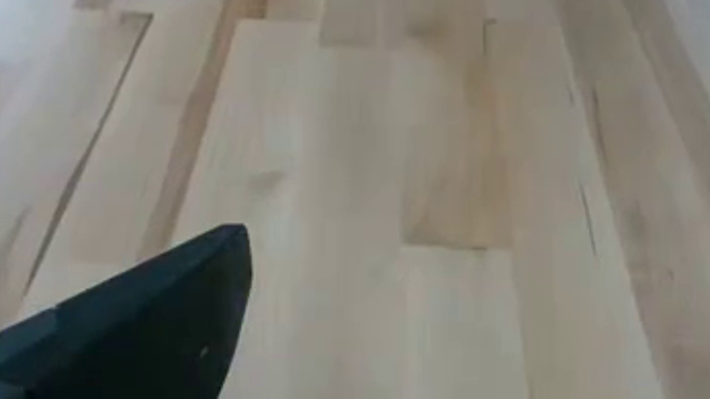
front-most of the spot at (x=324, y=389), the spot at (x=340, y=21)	the spot at (x=324, y=389)
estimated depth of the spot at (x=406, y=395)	236 mm
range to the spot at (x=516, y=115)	327 mm
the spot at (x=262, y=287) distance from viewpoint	263 mm
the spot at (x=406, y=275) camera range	267 mm
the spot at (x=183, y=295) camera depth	88 mm
